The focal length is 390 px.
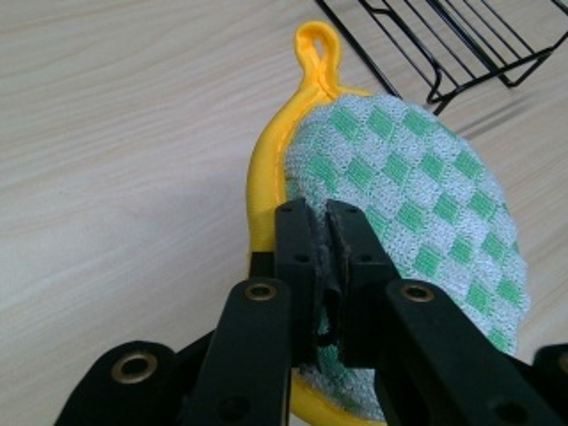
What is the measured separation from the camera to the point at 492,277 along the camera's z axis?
0.447 feet

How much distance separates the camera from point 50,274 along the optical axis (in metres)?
0.200

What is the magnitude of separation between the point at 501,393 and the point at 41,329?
0.679ft

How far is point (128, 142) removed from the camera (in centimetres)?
23.8

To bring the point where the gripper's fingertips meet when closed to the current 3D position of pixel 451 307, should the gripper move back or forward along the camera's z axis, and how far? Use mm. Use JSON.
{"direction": "back", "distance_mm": 45}

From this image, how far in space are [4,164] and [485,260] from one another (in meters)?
0.250

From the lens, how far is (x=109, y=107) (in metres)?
0.245

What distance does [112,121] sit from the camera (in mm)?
242

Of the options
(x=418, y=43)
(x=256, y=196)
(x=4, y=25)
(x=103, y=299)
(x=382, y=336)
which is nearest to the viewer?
(x=382, y=336)

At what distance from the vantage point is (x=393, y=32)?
0.321 m

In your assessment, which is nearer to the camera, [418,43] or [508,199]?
[508,199]

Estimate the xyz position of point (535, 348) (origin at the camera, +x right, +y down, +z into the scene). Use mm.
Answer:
(153, 83, 233)

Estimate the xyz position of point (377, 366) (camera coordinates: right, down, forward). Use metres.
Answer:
(0.019, 0.032, 0.080)

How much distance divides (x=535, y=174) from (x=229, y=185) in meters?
0.228

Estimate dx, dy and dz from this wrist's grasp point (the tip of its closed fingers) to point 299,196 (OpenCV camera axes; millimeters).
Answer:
(-4, -13, 10)

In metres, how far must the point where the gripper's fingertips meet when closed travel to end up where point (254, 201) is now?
0.023

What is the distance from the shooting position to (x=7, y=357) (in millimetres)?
182

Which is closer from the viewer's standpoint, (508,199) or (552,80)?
(508,199)

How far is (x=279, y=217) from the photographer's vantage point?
10.1 centimetres

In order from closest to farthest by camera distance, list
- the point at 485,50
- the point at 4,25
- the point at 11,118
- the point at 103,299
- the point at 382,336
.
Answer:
1. the point at 382,336
2. the point at 103,299
3. the point at 11,118
4. the point at 4,25
5. the point at 485,50

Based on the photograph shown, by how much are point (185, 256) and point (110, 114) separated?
10.6 cm

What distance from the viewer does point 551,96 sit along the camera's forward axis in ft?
1.068

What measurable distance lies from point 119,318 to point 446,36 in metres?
0.335

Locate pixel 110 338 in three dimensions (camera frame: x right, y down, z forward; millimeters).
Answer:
(-88, 63, 194)

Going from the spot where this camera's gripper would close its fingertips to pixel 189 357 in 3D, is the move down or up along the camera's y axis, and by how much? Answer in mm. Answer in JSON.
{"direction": "down", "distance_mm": 17}

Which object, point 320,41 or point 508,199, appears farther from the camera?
point 508,199

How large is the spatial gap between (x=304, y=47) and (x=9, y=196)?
179 millimetres
